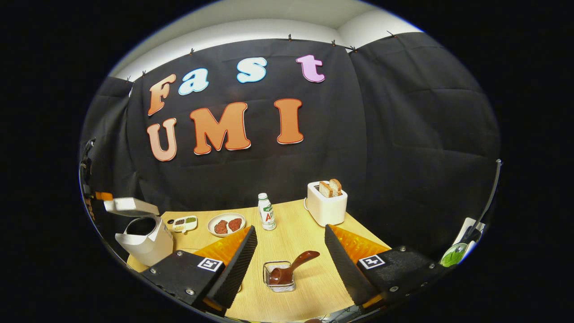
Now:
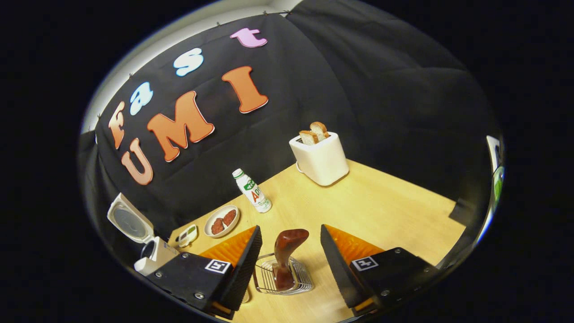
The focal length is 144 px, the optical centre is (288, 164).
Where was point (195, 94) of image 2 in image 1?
[246, 107]
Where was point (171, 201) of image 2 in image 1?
[178, 187]
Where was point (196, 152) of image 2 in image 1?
[225, 158]
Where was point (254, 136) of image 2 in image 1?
[279, 165]
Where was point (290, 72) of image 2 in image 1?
[332, 120]
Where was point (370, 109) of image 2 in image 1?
[381, 172]
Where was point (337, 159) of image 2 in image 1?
[339, 211]
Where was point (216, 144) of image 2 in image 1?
[245, 159]
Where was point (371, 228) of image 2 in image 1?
hidden
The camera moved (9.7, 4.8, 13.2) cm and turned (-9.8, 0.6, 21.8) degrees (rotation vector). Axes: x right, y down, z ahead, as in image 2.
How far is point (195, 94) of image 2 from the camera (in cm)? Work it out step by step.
Match in image 1: (246, 107)
Lens distortion: too large to triangulate
Depth by eye ~ 54.8 cm
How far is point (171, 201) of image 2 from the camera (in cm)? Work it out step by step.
Match in image 1: (178, 187)
Lens distortion: too large to triangulate
Depth by eye ~ 67.3 cm
